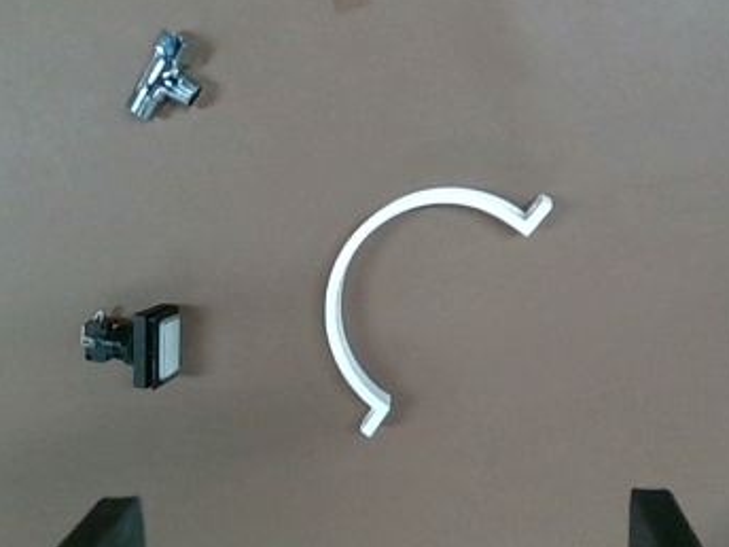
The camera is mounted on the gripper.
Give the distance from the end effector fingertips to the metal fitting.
42.7 centimeters
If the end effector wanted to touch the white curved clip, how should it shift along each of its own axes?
Right: 6.2 centimeters; up: 1.6 centimeters; forward: 37.3 centimeters
